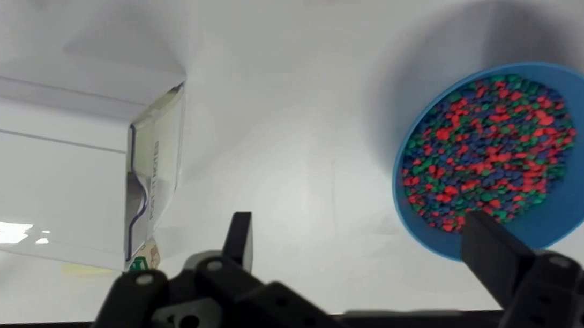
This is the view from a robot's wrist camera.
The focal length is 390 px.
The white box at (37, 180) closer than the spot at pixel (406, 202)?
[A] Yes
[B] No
A
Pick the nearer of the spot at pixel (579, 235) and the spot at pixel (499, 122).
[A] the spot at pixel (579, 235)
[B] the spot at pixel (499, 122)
B
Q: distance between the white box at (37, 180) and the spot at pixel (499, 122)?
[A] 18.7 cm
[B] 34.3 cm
B
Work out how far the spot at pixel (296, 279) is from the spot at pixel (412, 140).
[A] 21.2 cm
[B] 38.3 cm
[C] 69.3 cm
A
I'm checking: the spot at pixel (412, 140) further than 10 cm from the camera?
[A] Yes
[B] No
A
